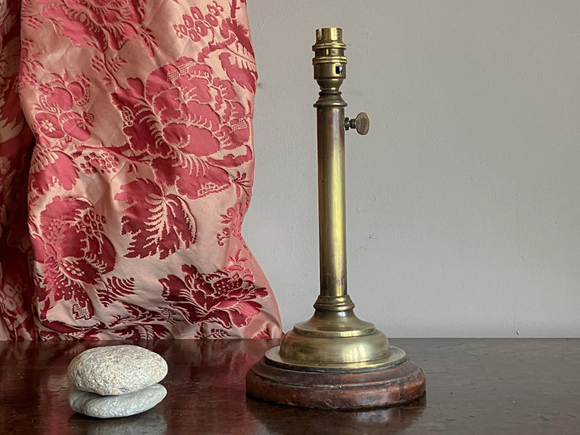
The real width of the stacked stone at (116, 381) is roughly 9 centimeters.
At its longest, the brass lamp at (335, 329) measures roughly 36 centimeters.
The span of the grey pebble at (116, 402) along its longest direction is 9 centimeters.
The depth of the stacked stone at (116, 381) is 110 centimeters.
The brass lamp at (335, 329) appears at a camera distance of 113 centimeters.
